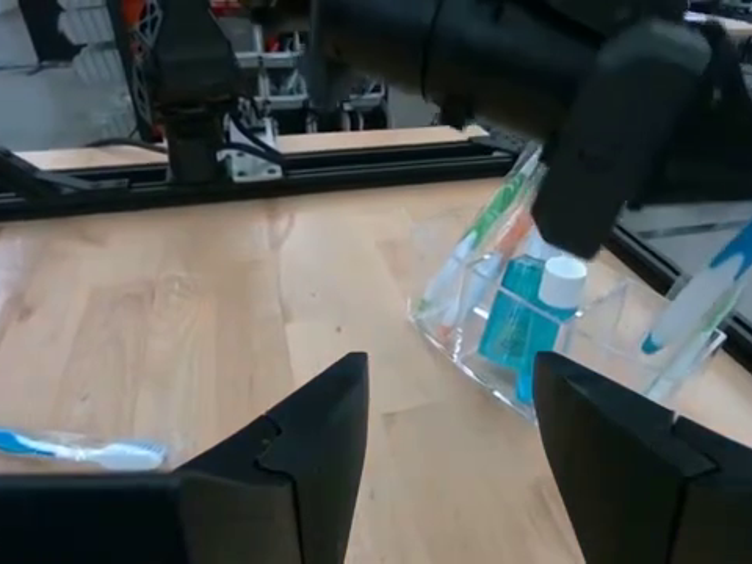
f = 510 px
Is the closest approach of the TCP's axis to the white cap at (561, 289) within 40 millimetres? True or false?
false
What move in the plane perpendicular to the gripper's axis makes the tool tip face the blue-and-white toothbrush at (122, 455) head-on? No need to be exact. Say it as you would aloud.
left one hundred fifty-nine millimetres, down one hundred twenty-three millimetres
How far forward is the white cap at (561, 289), measured from the fingertips along where the gripper points? No need to be exact. Say it as you would aloud.
one hundred fifty-six millimetres
I need the approach-axis distance from the fingertips to the blue-and-white toothbrush at (122, 455). No need to be exact. Say it as you would aloud.
one hundred twenty-two millimetres
